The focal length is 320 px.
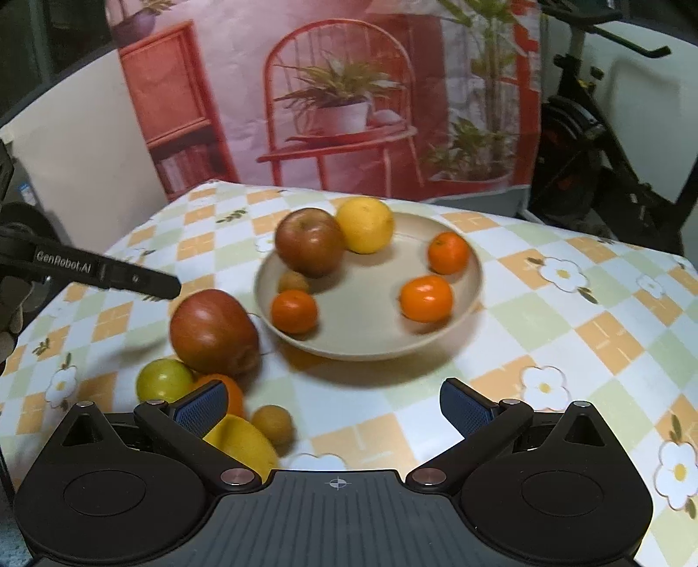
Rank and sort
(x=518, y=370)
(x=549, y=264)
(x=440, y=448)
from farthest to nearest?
(x=549, y=264) > (x=518, y=370) > (x=440, y=448)

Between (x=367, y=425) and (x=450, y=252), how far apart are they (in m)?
0.16

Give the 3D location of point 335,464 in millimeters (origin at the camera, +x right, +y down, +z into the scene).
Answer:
(1, 95, 178)

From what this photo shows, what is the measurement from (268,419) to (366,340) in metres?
0.10

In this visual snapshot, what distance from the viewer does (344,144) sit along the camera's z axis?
0.82m

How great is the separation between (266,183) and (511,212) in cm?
92.1

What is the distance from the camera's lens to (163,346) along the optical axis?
0.898 feet

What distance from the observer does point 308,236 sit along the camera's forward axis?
0.883ft

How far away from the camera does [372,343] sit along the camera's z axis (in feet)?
0.78

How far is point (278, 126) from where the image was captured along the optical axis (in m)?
0.75

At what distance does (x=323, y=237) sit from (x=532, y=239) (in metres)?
0.24

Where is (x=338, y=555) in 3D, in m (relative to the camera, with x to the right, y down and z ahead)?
(0.001, 0.035, 0.036)

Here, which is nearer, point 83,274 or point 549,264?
point 83,274

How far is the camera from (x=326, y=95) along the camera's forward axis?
71.9 centimetres

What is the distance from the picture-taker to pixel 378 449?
181 millimetres

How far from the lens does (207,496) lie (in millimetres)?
48

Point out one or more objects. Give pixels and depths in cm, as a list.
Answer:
- bench [567, 332]: 21.4 cm

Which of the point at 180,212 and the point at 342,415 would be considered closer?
the point at 342,415
